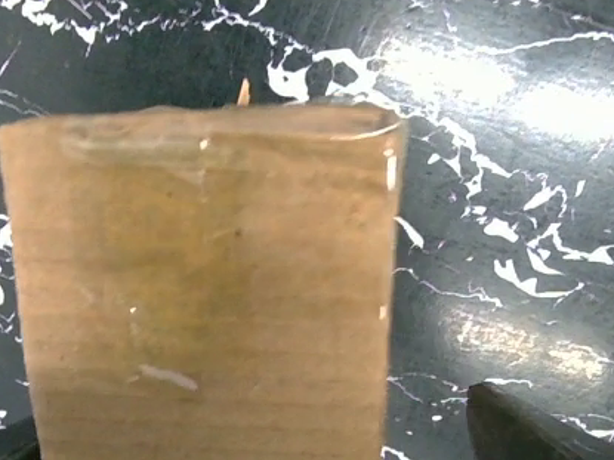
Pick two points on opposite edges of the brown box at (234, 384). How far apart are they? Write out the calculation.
True size ≈ 5.3 cm
Endpoints: (30, 384), (383, 384)
Size in pixels = 383 − 30 = 353 px
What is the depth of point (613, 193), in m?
0.24
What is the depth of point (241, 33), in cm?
23.4
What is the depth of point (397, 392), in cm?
27.6
